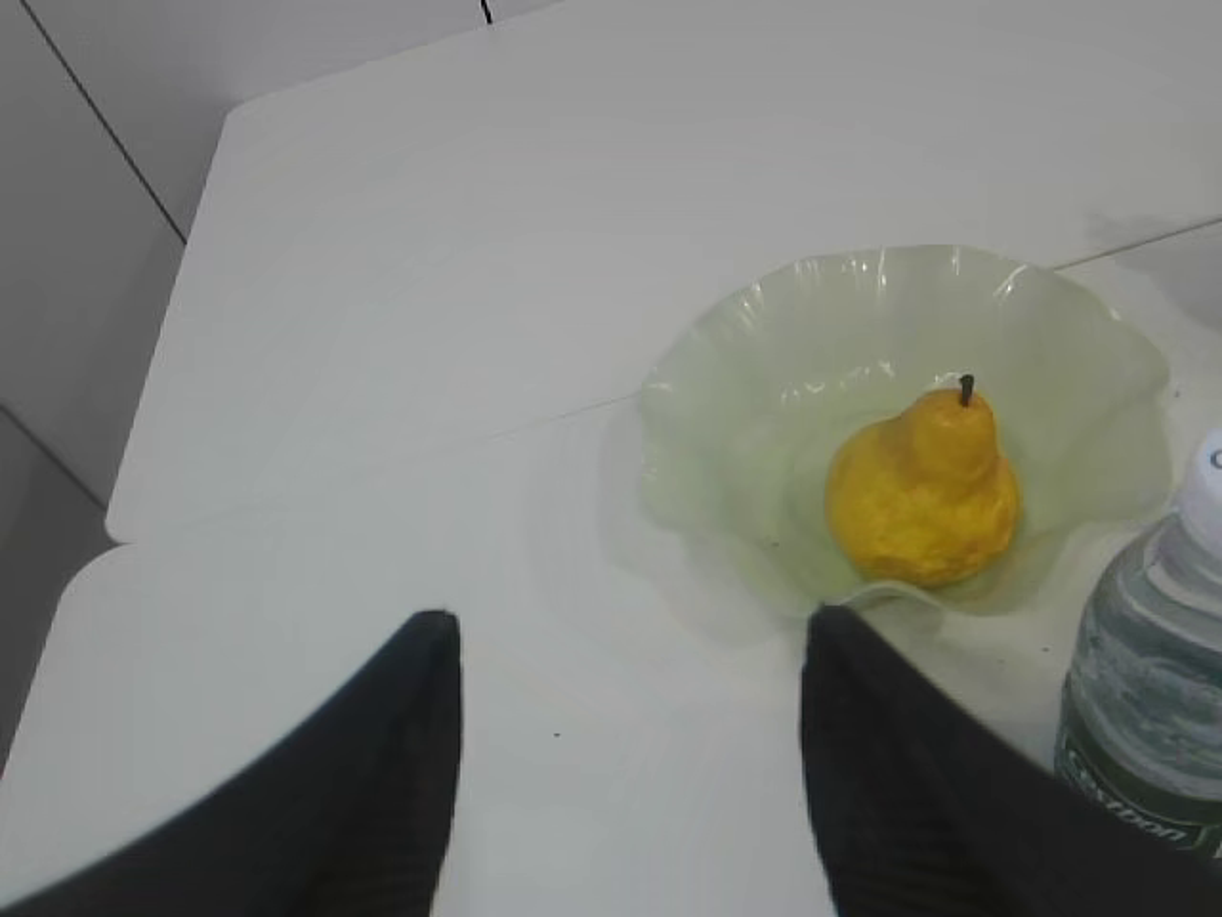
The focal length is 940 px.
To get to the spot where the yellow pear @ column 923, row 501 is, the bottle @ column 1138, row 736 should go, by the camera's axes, 0.7 inches to the left, 2.0 inches up and 4.4 inches forward.
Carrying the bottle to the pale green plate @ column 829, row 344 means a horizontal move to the left in the frame.
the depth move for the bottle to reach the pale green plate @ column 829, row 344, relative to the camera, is farther
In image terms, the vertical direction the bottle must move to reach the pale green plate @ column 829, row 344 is up.
